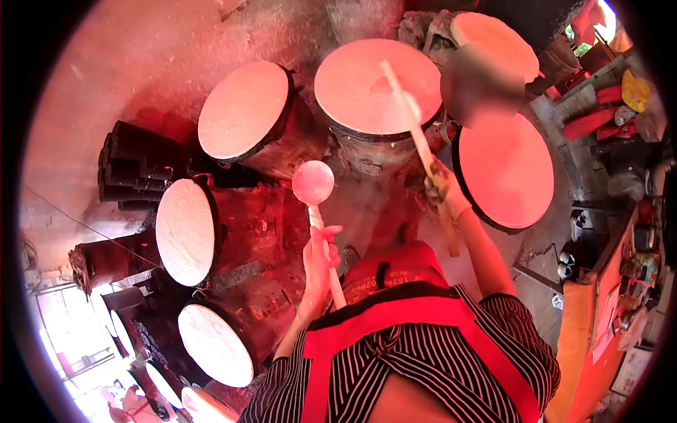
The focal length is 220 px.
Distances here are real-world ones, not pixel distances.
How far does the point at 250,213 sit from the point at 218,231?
24.3 centimetres

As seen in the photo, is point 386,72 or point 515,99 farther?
point 515,99

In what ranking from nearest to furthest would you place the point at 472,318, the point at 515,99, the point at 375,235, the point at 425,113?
the point at 472,318, the point at 425,113, the point at 515,99, the point at 375,235

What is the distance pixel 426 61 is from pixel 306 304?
718mm

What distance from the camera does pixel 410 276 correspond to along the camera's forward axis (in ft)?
1.459

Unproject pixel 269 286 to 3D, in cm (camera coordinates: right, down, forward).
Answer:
(-41.0, 34.4, 99.0)

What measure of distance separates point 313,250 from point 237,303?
1.938 feet

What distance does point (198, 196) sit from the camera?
58.2 cm

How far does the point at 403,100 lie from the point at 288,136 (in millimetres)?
389

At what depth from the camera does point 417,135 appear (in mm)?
512

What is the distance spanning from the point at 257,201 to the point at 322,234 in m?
0.652

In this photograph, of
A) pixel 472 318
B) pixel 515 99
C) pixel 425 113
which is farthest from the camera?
pixel 515 99

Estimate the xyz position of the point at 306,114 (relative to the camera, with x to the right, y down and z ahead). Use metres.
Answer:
(-0.173, -0.390, 0.745)

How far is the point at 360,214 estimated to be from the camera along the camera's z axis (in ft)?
4.631

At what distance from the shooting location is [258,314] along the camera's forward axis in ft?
2.505

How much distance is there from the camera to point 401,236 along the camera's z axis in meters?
1.297

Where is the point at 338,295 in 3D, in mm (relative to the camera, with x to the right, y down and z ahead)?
(-24, 143, 378)

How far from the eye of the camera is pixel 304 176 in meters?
0.471

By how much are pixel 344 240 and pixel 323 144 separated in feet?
2.270

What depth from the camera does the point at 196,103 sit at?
92.2 cm

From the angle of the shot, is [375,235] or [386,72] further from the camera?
[375,235]

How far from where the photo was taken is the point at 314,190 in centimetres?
48.9
